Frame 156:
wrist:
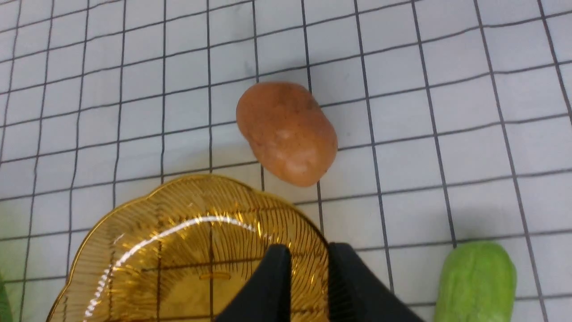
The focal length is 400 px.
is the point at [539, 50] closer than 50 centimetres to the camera Yes.
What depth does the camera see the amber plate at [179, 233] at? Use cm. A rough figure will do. Approximately 34 centimetres.
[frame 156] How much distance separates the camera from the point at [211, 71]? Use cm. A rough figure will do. Approximately 38 centimetres.
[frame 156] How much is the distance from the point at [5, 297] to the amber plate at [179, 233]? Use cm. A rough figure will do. Approximately 19 centimetres.
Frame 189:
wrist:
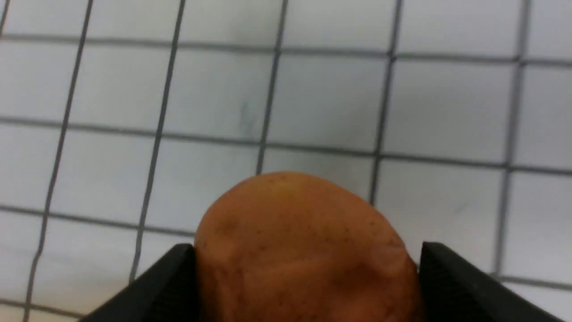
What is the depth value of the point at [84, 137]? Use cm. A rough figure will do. Approximately 18 centimetres.
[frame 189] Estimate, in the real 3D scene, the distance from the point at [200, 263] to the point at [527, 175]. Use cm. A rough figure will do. Approximately 12 centimetres.
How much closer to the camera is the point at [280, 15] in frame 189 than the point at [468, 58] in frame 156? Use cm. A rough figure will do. 15 centimetres.
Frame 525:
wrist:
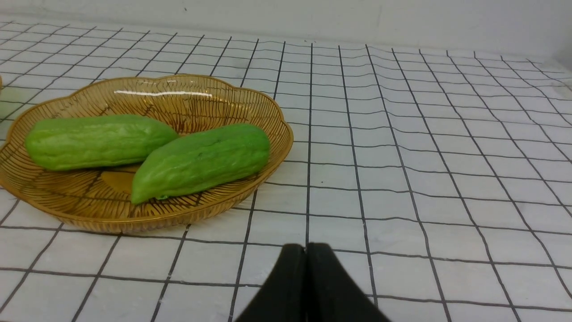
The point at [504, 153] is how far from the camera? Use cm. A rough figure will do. Approximately 46 centimetres.
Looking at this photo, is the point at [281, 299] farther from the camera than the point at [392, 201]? No.
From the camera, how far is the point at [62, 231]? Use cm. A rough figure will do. Approximately 32 centimetres.
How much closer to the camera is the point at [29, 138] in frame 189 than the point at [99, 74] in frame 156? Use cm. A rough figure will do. 23 centimetres.
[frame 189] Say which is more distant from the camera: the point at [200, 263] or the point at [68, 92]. The point at [68, 92].
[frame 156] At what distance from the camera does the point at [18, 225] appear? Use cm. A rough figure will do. Approximately 40 centimetres.
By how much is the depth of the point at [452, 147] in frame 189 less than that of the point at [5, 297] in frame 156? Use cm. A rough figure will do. 22 centimetres.
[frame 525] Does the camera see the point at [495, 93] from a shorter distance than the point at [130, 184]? No.
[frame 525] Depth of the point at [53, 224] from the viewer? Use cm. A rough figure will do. Approximately 33 centimetres.
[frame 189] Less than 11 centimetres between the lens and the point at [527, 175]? No.
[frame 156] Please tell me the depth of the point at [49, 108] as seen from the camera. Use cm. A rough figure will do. Approximately 42 centimetres.
